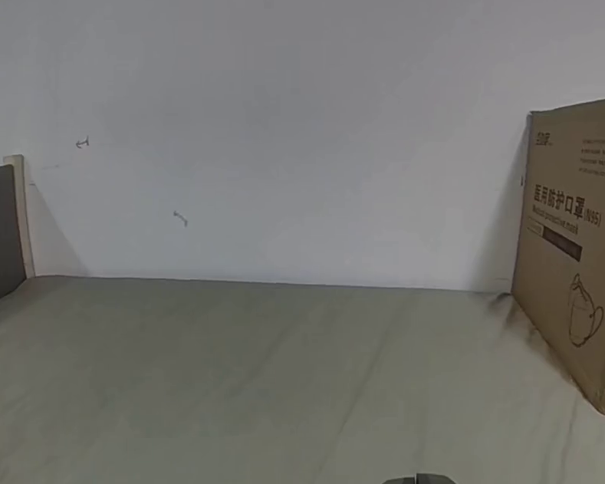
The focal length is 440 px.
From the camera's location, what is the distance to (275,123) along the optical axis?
111.3 cm

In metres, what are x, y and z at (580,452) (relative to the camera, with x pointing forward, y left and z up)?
(0.438, -0.352, -0.275)

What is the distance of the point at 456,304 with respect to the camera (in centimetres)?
99.9

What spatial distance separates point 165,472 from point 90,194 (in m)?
1.010

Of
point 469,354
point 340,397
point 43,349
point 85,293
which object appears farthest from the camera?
point 85,293

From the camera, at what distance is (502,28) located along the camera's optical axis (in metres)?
0.949

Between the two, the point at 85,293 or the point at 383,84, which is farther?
the point at 85,293

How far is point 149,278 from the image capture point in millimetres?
1253

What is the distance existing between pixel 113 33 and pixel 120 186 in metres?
0.444

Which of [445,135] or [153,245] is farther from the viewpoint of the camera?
[153,245]

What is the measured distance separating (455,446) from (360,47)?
93.1 centimetres

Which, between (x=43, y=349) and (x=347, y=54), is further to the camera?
(x=347, y=54)

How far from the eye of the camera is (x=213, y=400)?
625 mm

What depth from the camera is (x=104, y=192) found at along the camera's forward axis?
4.093 ft

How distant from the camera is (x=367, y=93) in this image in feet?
3.459

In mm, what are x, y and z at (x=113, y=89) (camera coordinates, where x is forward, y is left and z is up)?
(1177, 564, 439)

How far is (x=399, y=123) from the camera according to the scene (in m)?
1.056

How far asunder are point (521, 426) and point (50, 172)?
56.33 inches

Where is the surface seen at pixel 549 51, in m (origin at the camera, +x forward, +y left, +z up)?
(0.935, -0.598, 0.516)

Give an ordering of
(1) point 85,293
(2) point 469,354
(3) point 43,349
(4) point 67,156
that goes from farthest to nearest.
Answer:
1. (4) point 67,156
2. (1) point 85,293
3. (3) point 43,349
4. (2) point 469,354

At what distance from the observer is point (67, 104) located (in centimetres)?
121.6

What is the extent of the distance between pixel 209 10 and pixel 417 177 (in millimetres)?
722

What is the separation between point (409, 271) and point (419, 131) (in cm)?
36.8
